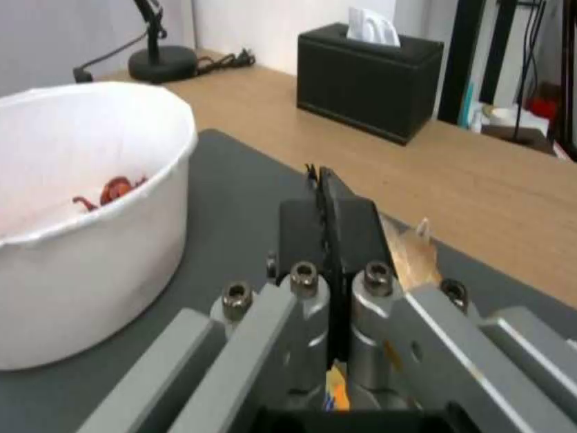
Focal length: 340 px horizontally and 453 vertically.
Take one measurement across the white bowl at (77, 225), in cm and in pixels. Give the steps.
Real span ~ 22.3 cm
Opposite edges: (77, 85), (77, 351)
Apparent span = 351 - 85 = 266 px
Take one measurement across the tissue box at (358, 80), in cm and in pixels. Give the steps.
Real span ~ 22.4 cm
Opposite edges: (297, 69), (435, 95)
Apparent span = sqrt((435 - 297)**2 + (95 - 69)**2) = 140 px
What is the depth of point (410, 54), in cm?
47.1
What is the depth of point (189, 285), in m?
0.29
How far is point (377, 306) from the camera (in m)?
0.09
